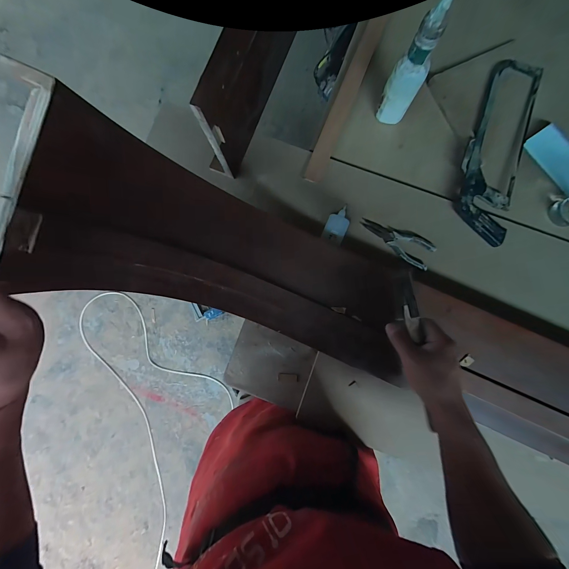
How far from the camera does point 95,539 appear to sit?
53.72 inches

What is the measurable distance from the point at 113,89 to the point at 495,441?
239.8 centimetres

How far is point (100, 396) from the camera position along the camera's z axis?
1401mm

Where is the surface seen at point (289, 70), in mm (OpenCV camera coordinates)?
(31, -1260, 1543)

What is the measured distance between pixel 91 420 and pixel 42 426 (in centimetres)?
27.3

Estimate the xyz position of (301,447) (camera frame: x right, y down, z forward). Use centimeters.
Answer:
(2.6, 24.9, 39.9)

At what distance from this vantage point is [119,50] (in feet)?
5.29

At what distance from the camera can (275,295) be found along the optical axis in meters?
0.54

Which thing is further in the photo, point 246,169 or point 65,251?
point 246,169

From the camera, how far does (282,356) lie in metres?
0.58

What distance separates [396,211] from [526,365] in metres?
0.45

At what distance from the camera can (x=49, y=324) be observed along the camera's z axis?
1474mm

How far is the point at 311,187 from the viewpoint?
1.922ft

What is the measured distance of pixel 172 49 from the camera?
1.60m

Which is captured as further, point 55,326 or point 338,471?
point 55,326

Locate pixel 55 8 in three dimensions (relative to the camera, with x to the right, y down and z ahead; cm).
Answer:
(-142.3, -171.6, 162.4)

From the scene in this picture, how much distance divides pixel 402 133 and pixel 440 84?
0.455ft

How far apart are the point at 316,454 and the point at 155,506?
152.4 cm

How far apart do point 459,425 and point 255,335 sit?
1.276 feet

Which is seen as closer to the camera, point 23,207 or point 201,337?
point 23,207

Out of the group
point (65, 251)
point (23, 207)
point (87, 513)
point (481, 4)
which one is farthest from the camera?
point (87, 513)

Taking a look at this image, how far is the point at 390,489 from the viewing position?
1326 millimetres

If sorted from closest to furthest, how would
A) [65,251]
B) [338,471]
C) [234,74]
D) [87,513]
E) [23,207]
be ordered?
[23,207], [65,251], [338,471], [234,74], [87,513]
